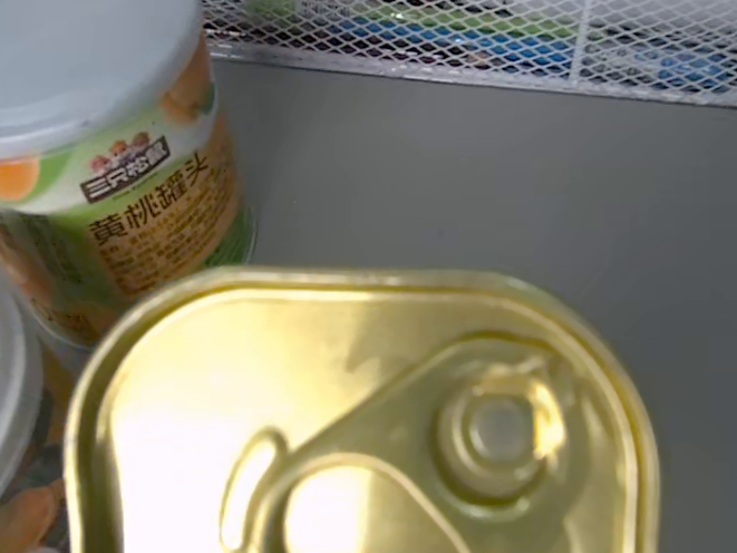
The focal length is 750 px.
Operator: How distant is pixel (x=32, y=144) from pixel (x=0, y=119)? Give it in metres.
Robot: 0.008
Operator: How distant is pixel (x=348, y=28) from pixel (x=498, y=206)? Give it in metres.
Robot: 0.096
Operator: How distant is pixel (x=473, y=37) from pixel (x=207, y=137)? Give it in metres.
Robot: 0.121
Operator: Which one's nearer, pixel (x=0, y=119) or pixel (x=348, y=28)?
Robot: pixel (x=0, y=119)
Operator: how far away is pixel (x=498, y=206) from the camera in this shot
Give it in metres.
Robot: 0.241
Operator: Estimate the camera's range to pixel (x=473, y=37). Give it in metres.
Robot: 0.267
